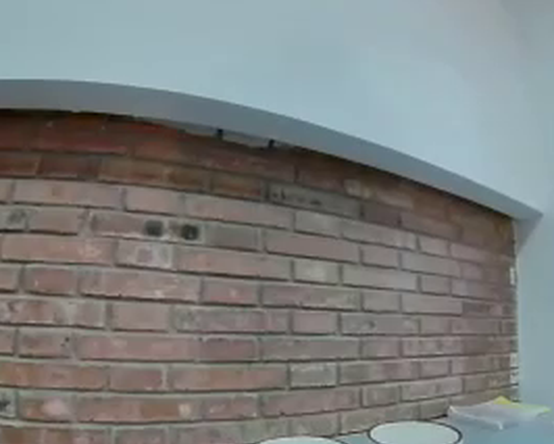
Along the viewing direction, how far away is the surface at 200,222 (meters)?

0.668

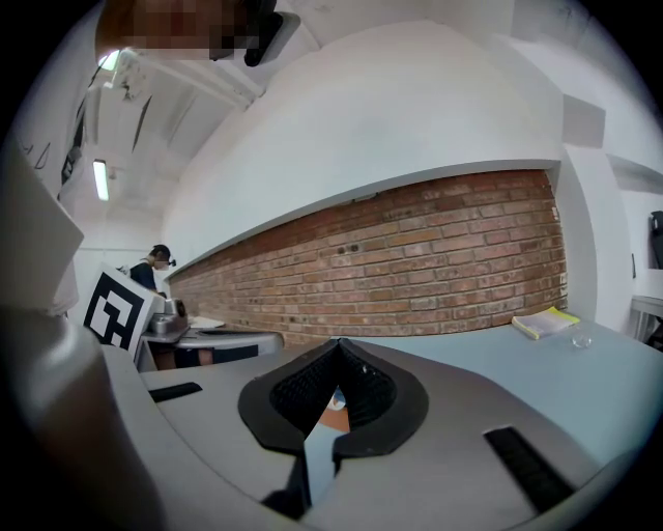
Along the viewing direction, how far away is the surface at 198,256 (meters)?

1.261

